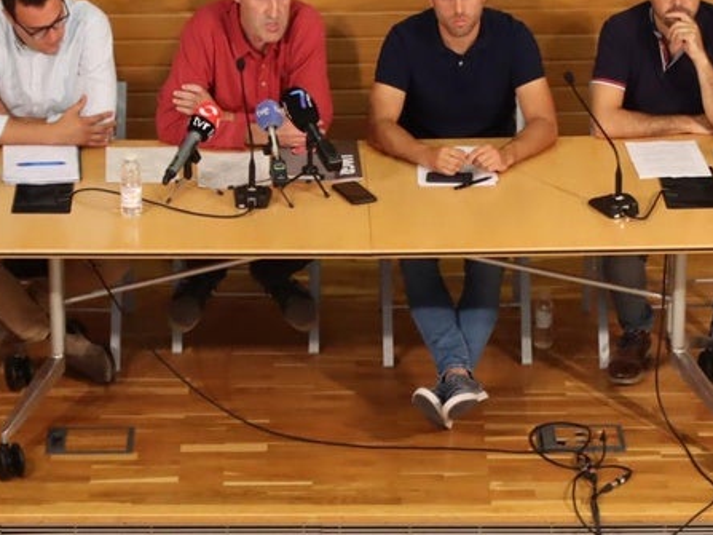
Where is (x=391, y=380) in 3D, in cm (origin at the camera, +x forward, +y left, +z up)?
(676, -11, -36)

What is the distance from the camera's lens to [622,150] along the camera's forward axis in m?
6.50

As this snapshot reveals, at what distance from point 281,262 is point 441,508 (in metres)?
1.25

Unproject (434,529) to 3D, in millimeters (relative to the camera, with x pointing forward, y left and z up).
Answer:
(6056, -222, -744)

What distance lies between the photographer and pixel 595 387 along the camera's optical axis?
6706 mm

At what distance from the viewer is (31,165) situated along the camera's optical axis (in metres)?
6.32

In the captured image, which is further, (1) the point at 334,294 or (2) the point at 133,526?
(1) the point at 334,294

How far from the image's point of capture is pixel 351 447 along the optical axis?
637 centimetres

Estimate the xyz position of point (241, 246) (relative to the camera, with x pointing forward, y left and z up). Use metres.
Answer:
(5.91, 0.32, 0.06)

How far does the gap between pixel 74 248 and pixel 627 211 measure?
1.56 meters

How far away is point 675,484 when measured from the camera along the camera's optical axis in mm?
6145

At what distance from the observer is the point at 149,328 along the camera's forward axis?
7.10 metres

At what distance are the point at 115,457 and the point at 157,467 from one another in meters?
0.14

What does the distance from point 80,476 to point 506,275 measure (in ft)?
6.15

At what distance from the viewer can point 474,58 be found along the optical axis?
6.69 metres

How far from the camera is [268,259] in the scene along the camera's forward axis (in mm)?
6602

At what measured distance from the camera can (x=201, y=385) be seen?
673cm

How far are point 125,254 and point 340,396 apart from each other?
1.06 metres

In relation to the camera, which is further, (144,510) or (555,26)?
(555,26)

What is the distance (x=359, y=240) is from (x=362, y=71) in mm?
1570
